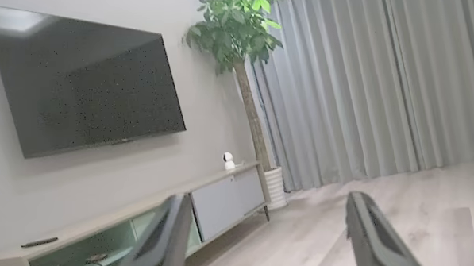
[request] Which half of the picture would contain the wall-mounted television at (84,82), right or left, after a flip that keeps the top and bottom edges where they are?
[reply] right
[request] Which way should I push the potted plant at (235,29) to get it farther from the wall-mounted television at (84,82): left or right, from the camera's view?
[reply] right
